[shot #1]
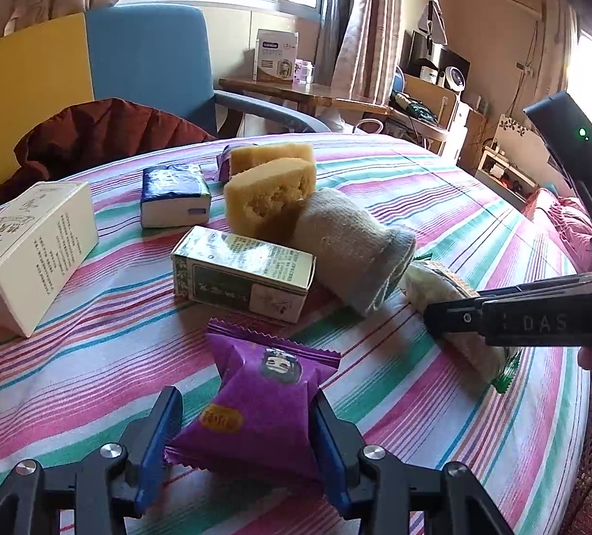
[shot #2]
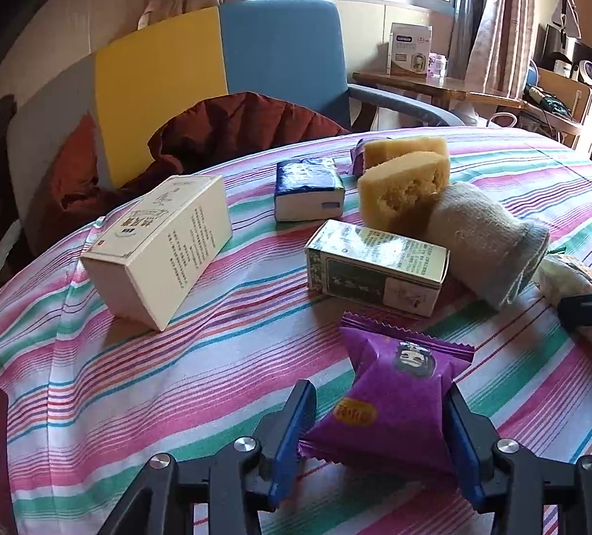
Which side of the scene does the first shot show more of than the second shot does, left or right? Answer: Right.
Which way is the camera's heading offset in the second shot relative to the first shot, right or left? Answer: Left.
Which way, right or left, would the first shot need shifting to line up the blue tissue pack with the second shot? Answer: Right.
